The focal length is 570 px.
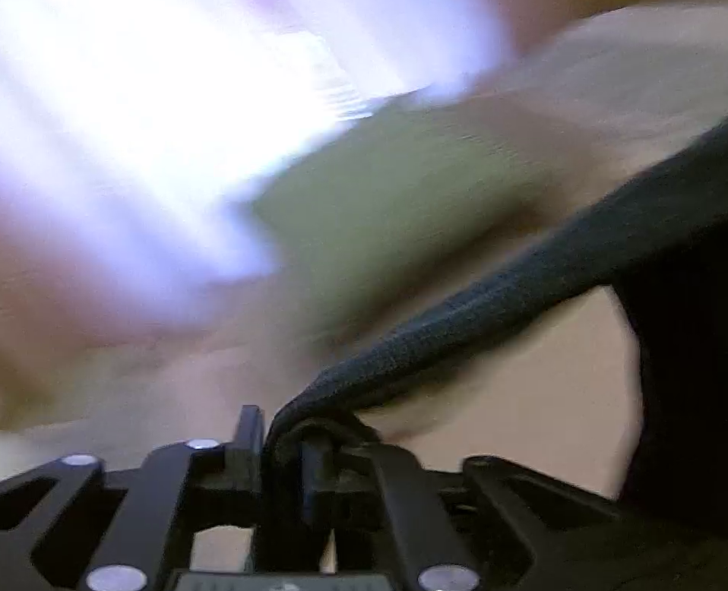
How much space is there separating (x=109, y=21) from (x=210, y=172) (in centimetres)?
53.0

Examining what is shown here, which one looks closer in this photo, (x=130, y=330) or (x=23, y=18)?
(x=23, y=18)

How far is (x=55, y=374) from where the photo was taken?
60.12 inches

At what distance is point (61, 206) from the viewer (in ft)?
4.569

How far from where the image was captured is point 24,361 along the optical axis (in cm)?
147.3

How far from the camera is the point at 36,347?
1479mm

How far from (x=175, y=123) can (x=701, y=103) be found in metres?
1.317

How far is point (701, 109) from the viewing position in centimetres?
90.4

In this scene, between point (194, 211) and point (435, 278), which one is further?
point (194, 211)

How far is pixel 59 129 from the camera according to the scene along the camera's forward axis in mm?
1321

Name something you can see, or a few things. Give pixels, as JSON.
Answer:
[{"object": "dark pants", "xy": [565, 264]}]

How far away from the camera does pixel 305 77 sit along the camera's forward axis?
1.617 m

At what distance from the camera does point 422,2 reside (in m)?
1.754

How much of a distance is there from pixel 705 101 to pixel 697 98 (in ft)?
0.085

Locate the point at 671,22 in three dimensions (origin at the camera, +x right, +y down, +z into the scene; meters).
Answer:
(0.830, -0.714, 1.210)

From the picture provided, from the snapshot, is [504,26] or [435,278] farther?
[504,26]

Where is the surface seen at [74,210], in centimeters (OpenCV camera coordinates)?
(-79.2, -24.2, 141.2)

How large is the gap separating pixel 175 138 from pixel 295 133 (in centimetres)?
36.1
